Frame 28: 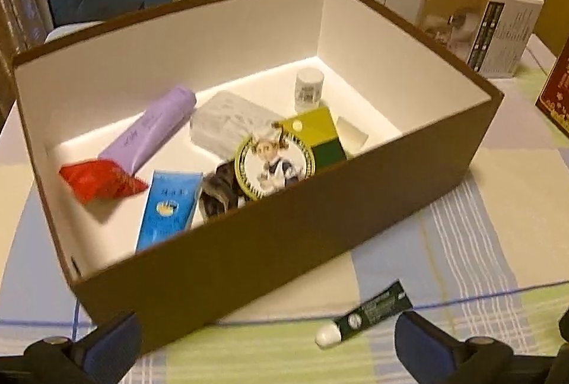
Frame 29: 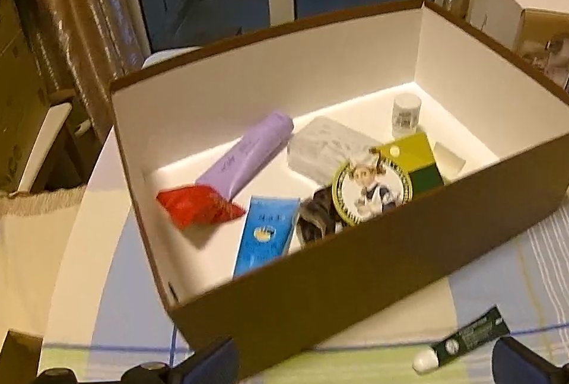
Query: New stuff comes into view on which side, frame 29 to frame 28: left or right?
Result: right
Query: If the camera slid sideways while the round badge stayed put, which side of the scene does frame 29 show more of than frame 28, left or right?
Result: left
